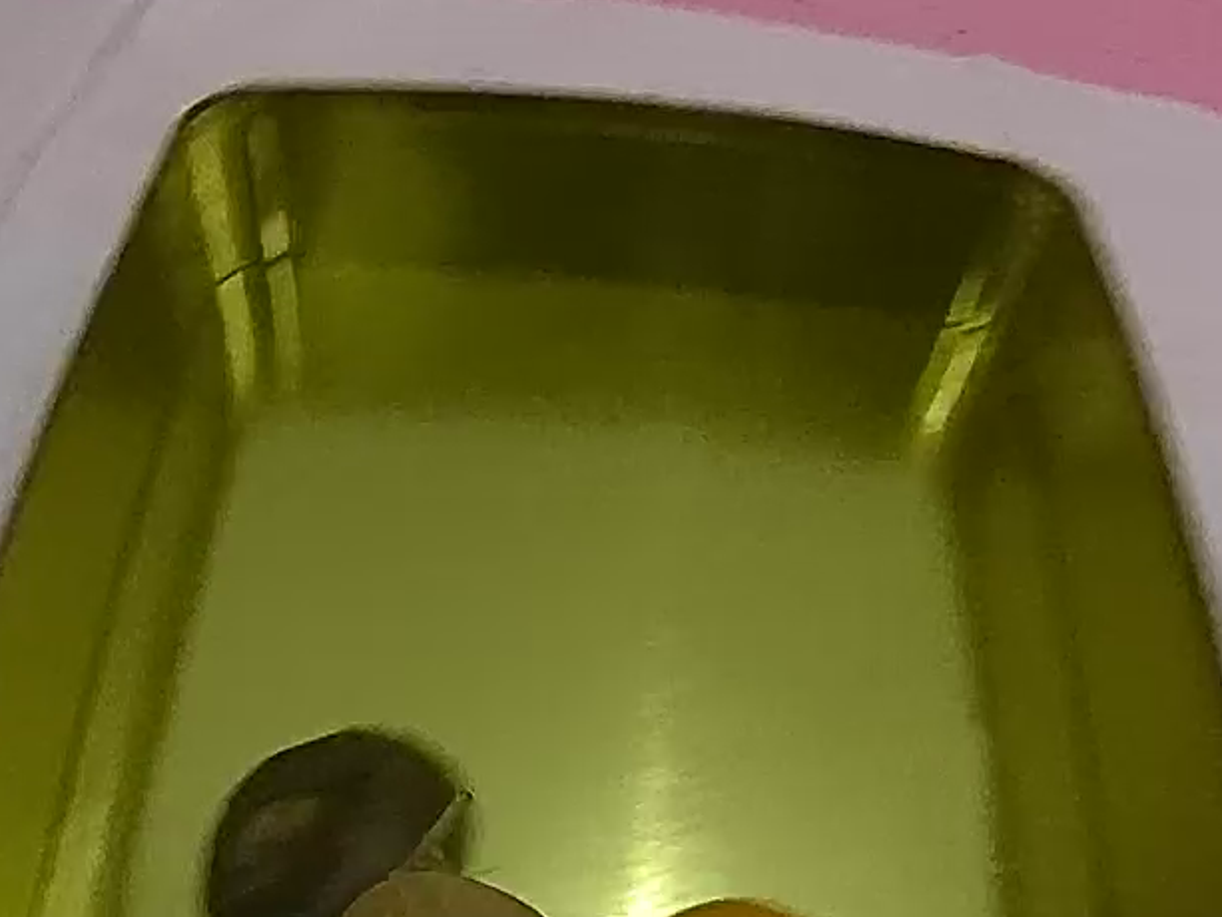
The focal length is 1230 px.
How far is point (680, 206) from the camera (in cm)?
22.9
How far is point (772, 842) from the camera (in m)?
0.190
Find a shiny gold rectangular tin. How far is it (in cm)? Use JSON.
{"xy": [718, 479], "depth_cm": 22.5}
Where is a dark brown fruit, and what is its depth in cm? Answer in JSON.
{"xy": [341, 812], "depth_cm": 16.3}
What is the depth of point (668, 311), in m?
0.246
